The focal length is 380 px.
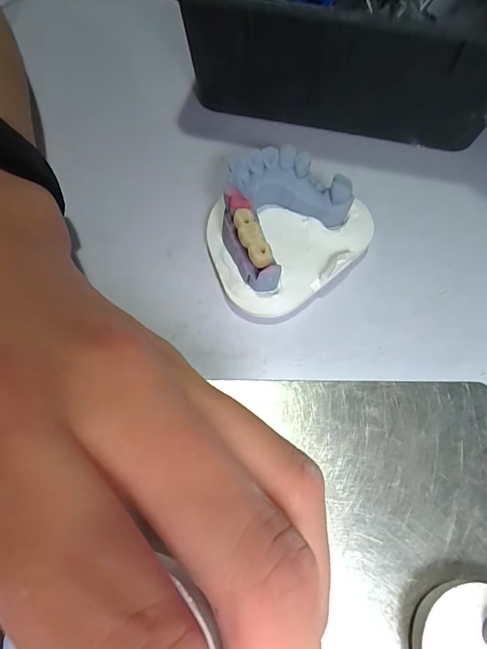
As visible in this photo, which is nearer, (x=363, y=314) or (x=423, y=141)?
(x=363, y=314)

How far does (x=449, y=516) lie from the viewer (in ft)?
0.448

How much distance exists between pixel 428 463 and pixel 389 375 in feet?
0.117

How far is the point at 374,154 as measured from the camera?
0.202 metres

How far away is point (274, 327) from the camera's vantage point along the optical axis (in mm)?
168

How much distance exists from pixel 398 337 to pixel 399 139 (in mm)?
113

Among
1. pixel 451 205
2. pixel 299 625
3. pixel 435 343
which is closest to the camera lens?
pixel 299 625

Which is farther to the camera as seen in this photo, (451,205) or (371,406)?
(451,205)

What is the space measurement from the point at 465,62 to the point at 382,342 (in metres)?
0.121

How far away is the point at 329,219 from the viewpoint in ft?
0.567

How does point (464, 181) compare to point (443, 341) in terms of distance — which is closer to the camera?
point (443, 341)

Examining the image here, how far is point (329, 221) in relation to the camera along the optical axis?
0.571 feet

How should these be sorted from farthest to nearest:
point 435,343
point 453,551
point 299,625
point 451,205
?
point 451,205
point 435,343
point 453,551
point 299,625

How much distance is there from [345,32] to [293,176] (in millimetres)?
57

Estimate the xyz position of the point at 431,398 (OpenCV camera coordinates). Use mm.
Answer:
(76, 30, 153)

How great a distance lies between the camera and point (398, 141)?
0.673ft

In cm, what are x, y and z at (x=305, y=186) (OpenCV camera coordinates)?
(2.8, -6.2, 16.9)

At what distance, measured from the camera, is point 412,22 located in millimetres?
141

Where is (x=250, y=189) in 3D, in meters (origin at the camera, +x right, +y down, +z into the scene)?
(0.003, -0.059, 0.165)

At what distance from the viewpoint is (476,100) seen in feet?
0.573

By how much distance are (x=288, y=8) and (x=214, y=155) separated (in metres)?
0.075

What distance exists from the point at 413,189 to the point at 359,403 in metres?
0.115

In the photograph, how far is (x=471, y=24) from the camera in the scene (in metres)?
0.141
